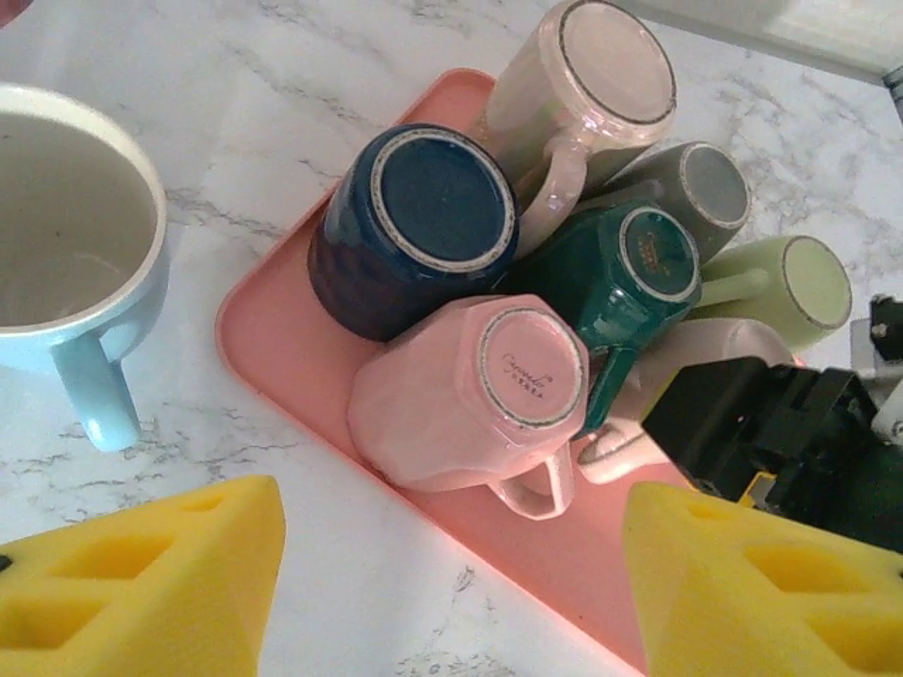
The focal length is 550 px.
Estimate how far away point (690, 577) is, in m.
0.07
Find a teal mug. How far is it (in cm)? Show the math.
Position in the image: (615, 271)
Edges: (551, 238), (643, 347)
Size in pixels = √((643 − 551)² + (347 − 238)²) = 143 px
Real size ≈ 6.9 cm
Depth = focal length × real size ÷ size in pixels = 550 × 6.9 ÷ 143 = 26.5 cm
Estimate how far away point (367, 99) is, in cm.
35.1
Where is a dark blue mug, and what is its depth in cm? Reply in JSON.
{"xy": [415, 236], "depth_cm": 23.4}
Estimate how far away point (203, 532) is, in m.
0.07
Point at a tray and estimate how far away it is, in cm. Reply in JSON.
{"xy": [280, 344], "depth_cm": 28.3}
